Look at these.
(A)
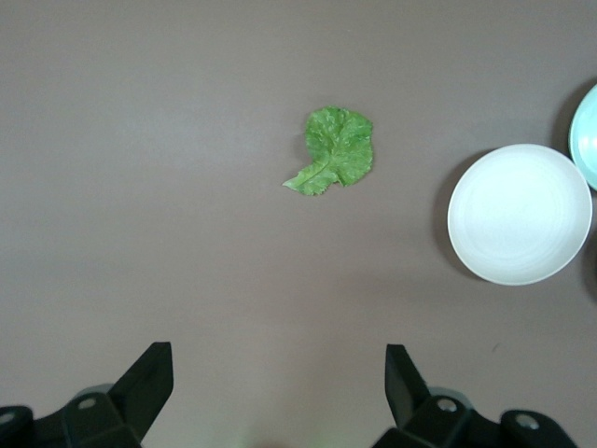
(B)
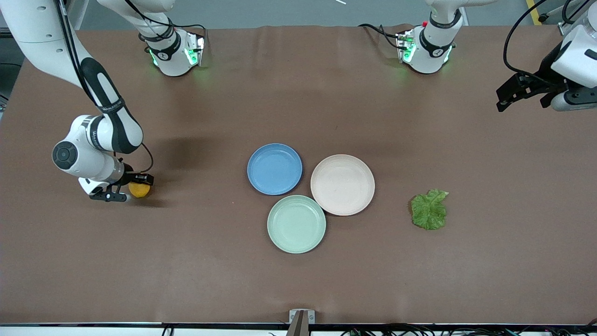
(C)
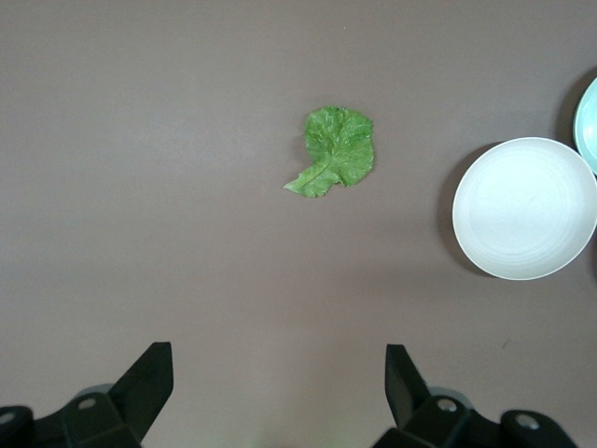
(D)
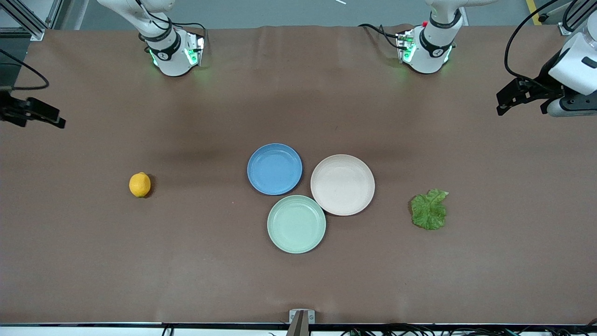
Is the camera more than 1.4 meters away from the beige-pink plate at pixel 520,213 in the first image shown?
Nope.
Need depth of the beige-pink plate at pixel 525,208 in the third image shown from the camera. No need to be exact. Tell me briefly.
0.58 meters.
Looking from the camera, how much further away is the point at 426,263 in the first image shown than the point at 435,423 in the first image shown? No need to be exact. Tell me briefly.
Roughly 0.52 meters.
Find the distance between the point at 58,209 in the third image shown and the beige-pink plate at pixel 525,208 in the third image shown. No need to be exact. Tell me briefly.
Around 0.79 meters.
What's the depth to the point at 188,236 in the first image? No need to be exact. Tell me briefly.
Roughly 0.63 meters from the viewpoint.
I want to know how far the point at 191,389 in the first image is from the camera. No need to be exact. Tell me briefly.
Somewhere near 0.67 meters.
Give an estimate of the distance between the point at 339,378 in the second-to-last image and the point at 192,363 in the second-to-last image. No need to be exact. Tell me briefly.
roughly 0.27 meters
